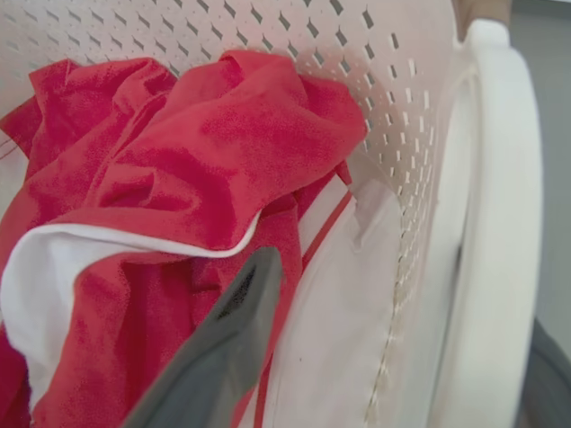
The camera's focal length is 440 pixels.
Range to point column 304, row 47?
A) 17.1 centimetres B) 4.9 centimetres C) 9.1 centimetres D) 2.6 centimetres

A)

how far away is point column 122, row 294 from the camera in this shot
A) 13.6 centimetres B) 7.8 centimetres C) 41.7 centimetres D) 23.9 centimetres

A)

is point column 138, row 166 closer than 20 centimetres to the camera
A) No B) Yes

B)

So how far is point column 304, row 47 from point column 307, row 218?
A) 6.6 centimetres B) 32.0 centimetres C) 3.0 centimetres D) 14.6 centimetres

A)

If you measured from the camera, how much farther would point column 307, row 218 be than point column 86, row 235?
A) 4.2 centimetres B) 20.0 centimetres C) 43.7 centimetres D) 9.1 centimetres

A)

Is point column 182, row 278 more distant from the camera than 20 centimetres?
A) No B) Yes

A)

Estimate, in the real 3D scene, the distance from point column 122, row 294 to point column 135, row 241. Report lengths in centimetres.

1.7 centimetres

